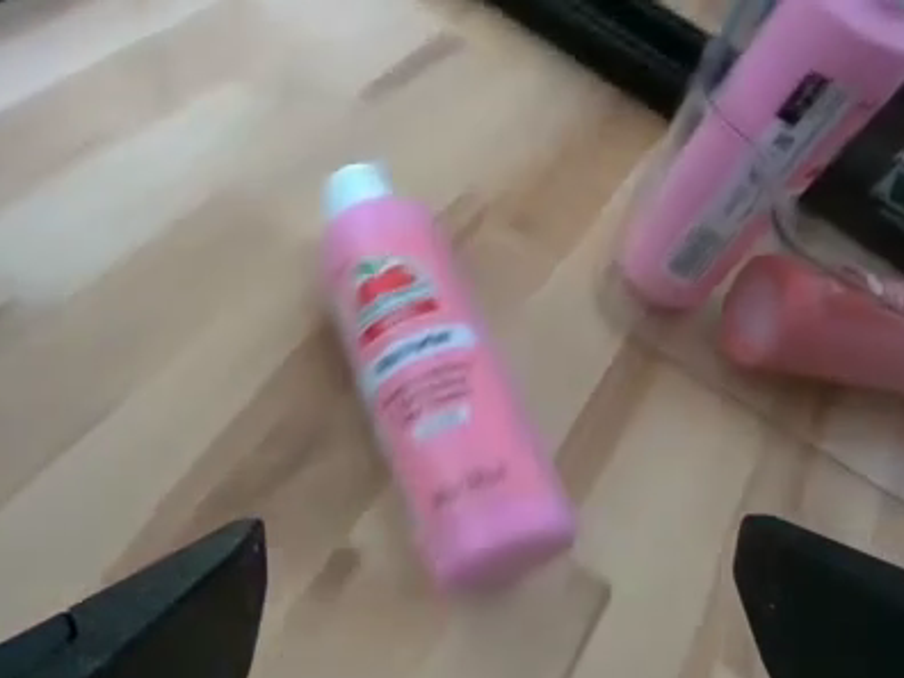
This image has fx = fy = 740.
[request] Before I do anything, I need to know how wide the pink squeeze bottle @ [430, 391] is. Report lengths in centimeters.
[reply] Approx. 4.5 centimeters.
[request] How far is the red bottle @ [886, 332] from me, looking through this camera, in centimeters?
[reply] Approx. 30.7 centimeters.
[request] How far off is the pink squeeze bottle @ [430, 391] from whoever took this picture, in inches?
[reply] Approx. 9.0 inches.
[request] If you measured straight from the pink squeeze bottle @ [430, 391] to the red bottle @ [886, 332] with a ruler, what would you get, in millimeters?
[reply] Approx. 208 millimeters.
